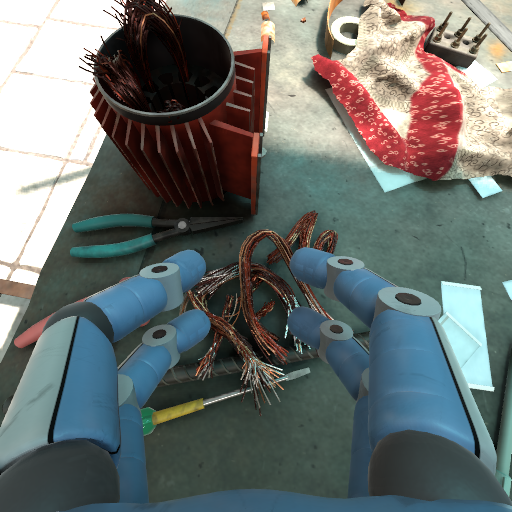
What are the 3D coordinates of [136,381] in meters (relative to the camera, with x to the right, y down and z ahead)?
(-0.047, 0.050, 0.095)

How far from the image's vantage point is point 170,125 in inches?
6.35

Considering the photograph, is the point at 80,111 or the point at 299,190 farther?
the point at 80,111

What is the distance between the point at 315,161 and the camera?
0.915ft

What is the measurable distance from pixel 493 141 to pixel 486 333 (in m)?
0.213

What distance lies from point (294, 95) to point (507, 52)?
318 mm

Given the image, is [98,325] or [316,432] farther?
[316,432]

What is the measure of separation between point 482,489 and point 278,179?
0.875 ft

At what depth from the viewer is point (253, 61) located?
0.656 feet

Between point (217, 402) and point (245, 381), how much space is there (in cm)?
3.7

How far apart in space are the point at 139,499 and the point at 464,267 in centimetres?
31.1

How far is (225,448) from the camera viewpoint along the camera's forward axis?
197 mm

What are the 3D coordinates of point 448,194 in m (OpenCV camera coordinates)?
(0.218, -0.070, 0.270)

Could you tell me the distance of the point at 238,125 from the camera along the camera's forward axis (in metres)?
0.189

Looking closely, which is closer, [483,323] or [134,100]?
[134,100]

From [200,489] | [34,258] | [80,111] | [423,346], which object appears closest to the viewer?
[423,346]

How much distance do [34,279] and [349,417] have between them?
4.346 ft

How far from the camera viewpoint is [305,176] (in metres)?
0.273

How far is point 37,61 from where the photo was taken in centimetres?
138.6

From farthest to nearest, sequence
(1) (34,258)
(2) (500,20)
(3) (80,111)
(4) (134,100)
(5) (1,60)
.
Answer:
(5) (1,60)
(3) (80,111)
(1) (34,258)
(2) (500,20)
(4) (134,100)

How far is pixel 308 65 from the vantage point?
1.057 ft

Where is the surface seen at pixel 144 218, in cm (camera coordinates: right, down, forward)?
(-11.2, -3.8, 24.0)

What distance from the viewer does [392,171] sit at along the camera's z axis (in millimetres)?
275
